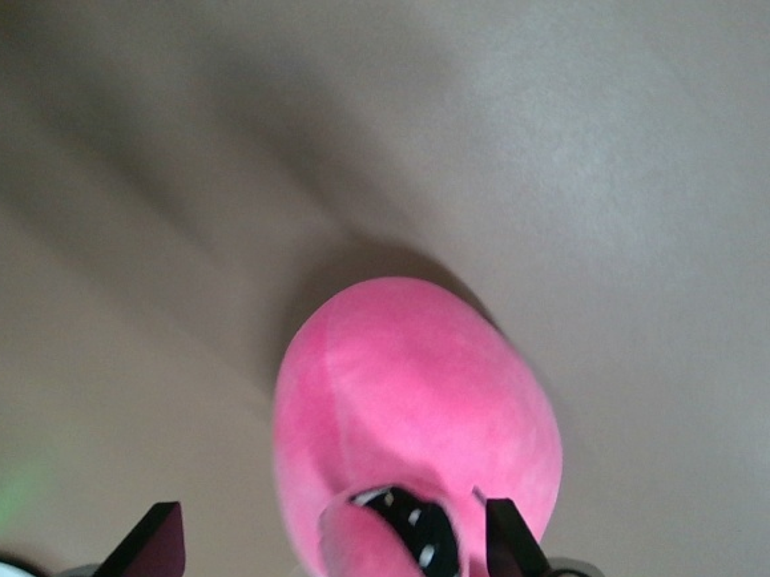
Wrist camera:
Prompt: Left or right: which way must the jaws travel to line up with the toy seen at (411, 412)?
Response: right

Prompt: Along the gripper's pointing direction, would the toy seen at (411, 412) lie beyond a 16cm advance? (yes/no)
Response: No

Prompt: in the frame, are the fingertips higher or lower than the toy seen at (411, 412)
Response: Lower

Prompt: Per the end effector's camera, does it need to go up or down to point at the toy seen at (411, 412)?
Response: up

